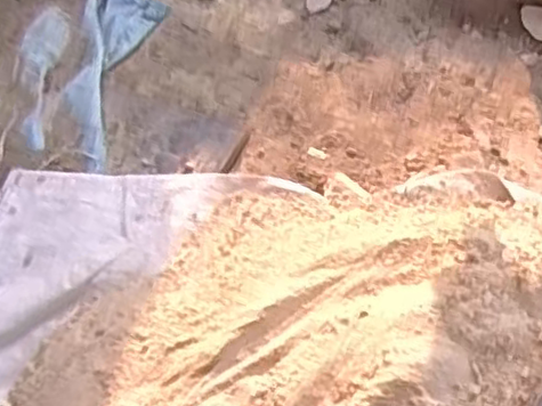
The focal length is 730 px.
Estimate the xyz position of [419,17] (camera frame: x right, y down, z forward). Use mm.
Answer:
(201, -252, 967)

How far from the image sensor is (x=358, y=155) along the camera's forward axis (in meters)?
0.869

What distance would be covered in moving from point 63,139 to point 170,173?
141 millimetres

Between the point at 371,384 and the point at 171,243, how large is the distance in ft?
1.011

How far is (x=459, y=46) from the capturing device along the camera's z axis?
3.032 feet

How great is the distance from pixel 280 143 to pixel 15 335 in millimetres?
349

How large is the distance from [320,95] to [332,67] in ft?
0.155

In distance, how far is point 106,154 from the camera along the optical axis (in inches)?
36.18

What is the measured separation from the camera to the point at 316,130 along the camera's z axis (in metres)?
0.906

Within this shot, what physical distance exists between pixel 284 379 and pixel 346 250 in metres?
0.142

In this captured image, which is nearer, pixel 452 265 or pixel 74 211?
pixel 452 265

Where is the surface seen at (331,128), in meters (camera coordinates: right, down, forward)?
(0.076, -0.092, 0.902)

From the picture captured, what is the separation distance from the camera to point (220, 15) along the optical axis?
1053mm

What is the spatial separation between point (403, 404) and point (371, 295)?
0.375 feet

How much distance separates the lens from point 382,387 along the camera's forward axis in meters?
0.616

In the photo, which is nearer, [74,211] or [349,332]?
[349,332]

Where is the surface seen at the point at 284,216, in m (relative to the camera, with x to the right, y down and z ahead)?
(0.018, 0.014, 0.812)

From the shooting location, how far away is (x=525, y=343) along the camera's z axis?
0.634 meters

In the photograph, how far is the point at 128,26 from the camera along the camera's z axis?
1.061 m

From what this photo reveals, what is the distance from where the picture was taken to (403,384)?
2.022 feet
